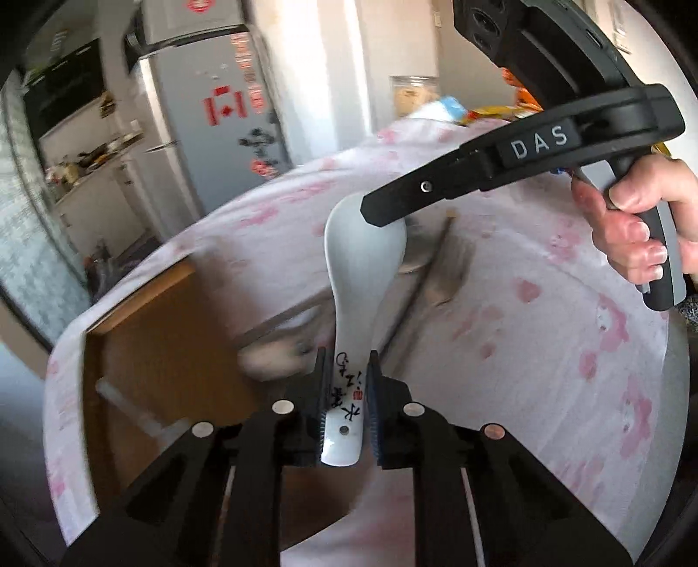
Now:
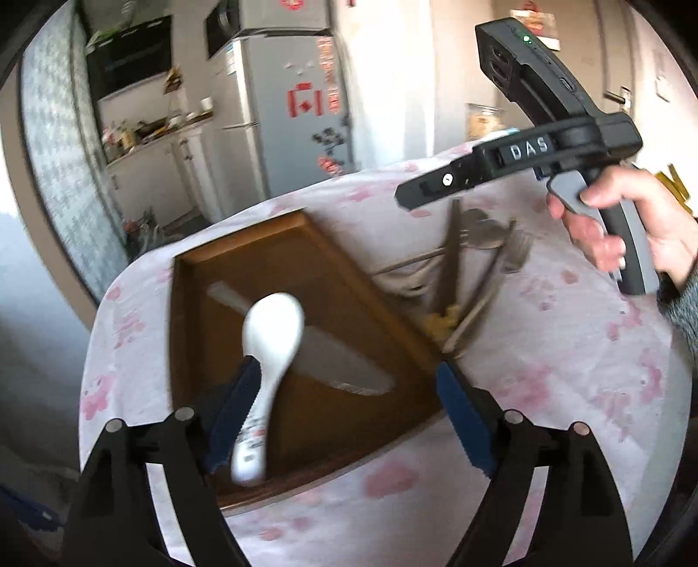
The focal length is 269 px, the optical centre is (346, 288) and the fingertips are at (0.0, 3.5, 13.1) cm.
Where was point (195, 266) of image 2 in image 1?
[106, 337]
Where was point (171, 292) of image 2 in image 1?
[82, 376]
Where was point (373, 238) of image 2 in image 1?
[275, 275]
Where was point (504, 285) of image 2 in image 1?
[429, 326]
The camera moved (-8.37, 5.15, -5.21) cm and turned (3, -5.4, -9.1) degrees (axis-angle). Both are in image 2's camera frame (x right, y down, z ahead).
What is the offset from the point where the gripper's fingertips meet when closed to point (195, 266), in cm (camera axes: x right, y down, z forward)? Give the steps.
Match in image 1: (106, 337)
Lens distortion: too large to triangulate
Estimated depth: about 28.1 cm
Right of the camera: about -17.9 cm
Down from the camera: about -2.6 cm
Offset = (right, down, depth) - fingertips = (-17.9, -2.6, 28.1) - (0.0, 3.5, 13.1) = (-17.9, -6.1, 15.0) cm
Between the fingers? no
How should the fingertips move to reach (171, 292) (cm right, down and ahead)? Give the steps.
Match in image 1: (82, 376)
Lens distortion: too large to triangulate
Estimated depth: about 22.3 cm
Right of the camera: about -17.2 cm
Down from the camera: about 0.3 cm
Offset = (right, down, depth) - fingertips = (-17.2, 0.3, 22.3) - (0.0, 3.5, 13.1) = (-17.2, -3.2, 9.2) cm
Between the fingers? no
